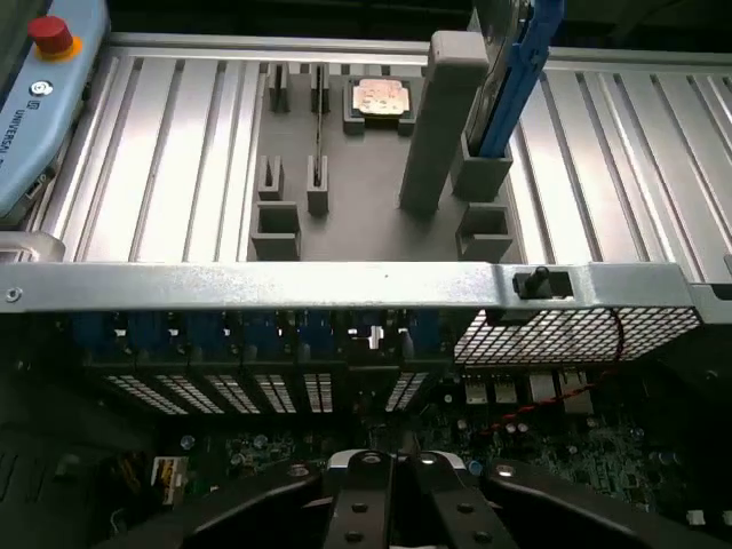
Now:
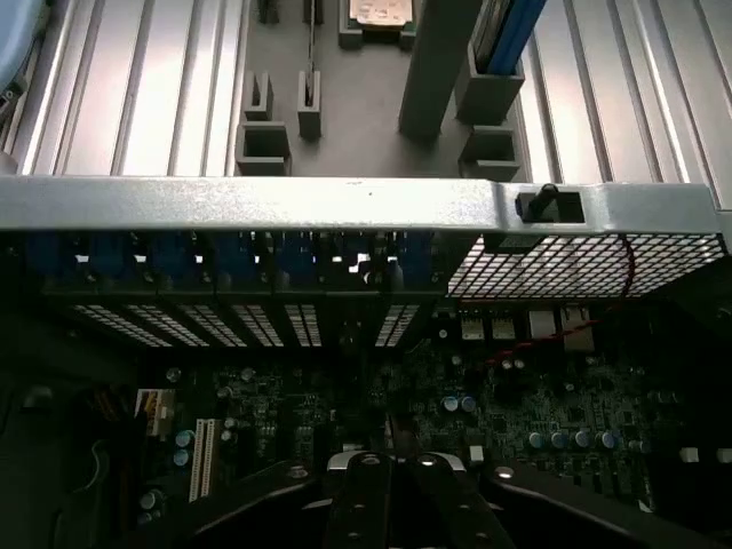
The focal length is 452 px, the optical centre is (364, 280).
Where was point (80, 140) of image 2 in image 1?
[104, 217]
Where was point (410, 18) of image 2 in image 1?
[407, 108]
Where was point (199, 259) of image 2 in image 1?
[227, 332]
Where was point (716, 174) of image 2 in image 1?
[696, 245]
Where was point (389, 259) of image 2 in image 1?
[400, 330]
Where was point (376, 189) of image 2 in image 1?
[391, 271]
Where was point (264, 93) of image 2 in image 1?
[276, 175]
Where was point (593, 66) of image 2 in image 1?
[574, 147]
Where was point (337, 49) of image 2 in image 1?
[342, 135]
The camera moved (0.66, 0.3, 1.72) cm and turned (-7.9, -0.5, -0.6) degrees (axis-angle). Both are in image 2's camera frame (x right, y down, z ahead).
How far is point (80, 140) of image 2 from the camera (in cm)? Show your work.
Match in image 1: (104, 217)
Lens distortion: small
Without the rotation = (104, 217) rotated by (7.9, 0.5, 0.6) degrees = (103, 149)
Disparity in x = 103 - 80 = 23 px
Pixels from centre = 103 - 364 = -261 px
Depth = (focal length * move right - pixels from centre * move ahead) / disparity = (452 * 0.66 - (-261) * 1.72) / 23 = (298.32 - (-448.92)) / 23 = 747.24 / 23 = 32.5 cm
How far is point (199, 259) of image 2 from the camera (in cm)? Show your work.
Match in image 1: (227, 332)
Lens distortion: small
Without the rotation = (227, 332) rotated by (7.9, 0.5, 0.6) degrees = (232, 268)
Disparity in x = 232 - 199 = 33 px
Pixels from centre = 232 - 364 = -132 px
Depth = (focal length * move right - pixels from centre * move ahead) / disparity = (452 * 0.66 - (-132) * 1.72) / 33 = (298.32 - (-227.04)) / 33 = 525.36 / 33 = 15.9 cm
